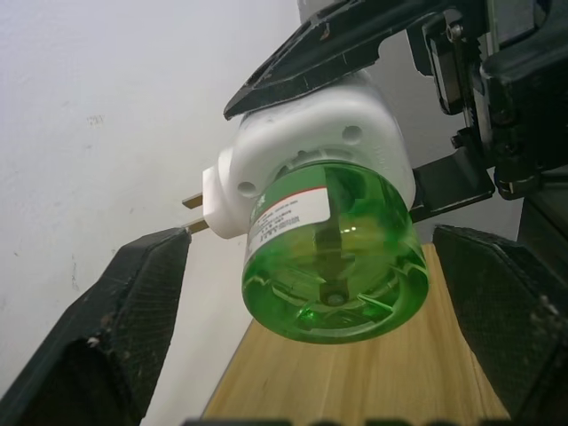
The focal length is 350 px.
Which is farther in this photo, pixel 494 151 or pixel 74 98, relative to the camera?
pixel 74 98

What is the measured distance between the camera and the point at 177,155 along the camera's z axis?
0.934 ft

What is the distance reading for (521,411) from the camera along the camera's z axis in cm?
6.4

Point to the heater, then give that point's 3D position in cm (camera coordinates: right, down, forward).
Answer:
(305, 134), at (0.6, -2.0, 9.4)

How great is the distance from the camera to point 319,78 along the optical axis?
95 mm

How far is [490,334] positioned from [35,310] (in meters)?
0.199

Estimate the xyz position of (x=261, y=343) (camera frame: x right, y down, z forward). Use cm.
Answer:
(-2.4, 14.1, 37.0)

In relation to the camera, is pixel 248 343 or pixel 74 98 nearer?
pixel 74 98

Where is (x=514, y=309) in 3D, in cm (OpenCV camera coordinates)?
(4.4, 1.9, 6.6)

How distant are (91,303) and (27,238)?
0.144m

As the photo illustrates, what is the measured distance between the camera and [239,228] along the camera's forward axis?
0.113 m

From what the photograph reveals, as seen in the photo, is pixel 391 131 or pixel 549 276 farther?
pixel 391 131

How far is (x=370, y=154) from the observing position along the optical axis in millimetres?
96

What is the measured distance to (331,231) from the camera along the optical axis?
7.7cm

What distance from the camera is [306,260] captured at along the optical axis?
8.0 centimetres

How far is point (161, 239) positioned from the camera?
8.3 centimetres

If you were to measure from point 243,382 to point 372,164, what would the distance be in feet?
0.968

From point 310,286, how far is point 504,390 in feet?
0.149
